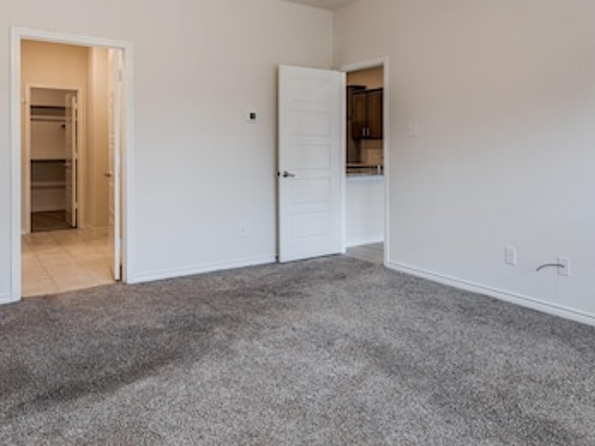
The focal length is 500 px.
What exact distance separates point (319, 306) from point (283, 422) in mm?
1561

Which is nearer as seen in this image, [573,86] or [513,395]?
[513,395]

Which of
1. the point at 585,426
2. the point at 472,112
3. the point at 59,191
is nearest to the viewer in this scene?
the point at 585,426

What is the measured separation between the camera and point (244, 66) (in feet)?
15.7

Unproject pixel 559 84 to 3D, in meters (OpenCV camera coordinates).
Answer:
(1.79, -0.94, 3.18)

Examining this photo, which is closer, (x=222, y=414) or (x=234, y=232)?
(x=222, y=414)

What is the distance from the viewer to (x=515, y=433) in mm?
2055

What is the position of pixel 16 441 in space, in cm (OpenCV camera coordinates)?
(-108, 83, 214)

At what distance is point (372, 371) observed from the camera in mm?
2653

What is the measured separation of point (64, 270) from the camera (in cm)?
507

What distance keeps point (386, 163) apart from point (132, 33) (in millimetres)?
2538

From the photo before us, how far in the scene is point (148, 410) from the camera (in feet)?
7.67

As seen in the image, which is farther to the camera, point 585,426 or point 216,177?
point 216,177

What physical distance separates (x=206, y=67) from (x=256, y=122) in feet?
2.34

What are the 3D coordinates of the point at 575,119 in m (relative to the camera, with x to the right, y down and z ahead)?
(1.85, -0.69, 3.12)

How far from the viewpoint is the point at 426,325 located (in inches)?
130

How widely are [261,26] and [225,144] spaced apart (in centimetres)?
126

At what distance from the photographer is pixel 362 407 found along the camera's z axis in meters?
2.30

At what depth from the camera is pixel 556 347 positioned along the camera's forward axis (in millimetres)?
2876

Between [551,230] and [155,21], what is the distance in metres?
3.65

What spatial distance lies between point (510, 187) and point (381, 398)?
2.02 meters

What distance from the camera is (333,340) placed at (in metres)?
3.07

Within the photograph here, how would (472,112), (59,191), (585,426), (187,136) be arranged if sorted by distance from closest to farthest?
(585,426) < (472,112) < (187,136) < (59,191)
